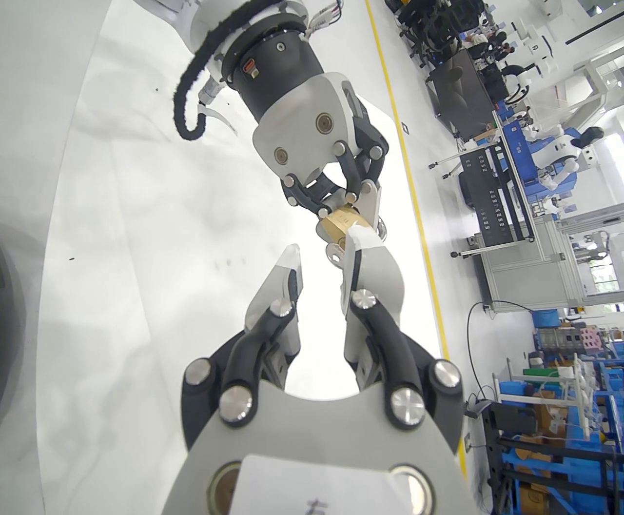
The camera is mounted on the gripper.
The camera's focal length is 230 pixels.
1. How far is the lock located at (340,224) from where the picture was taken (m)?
Depth: 0.168 m.
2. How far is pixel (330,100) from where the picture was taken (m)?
Depth: 0.137 m.
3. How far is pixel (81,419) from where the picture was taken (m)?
Depth: 0.160 m.
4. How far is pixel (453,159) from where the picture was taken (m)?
Depth: 2.957 m.
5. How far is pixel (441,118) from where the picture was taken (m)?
Depth: 3.197 m.
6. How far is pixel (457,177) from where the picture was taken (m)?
Depth: 2.987 m.
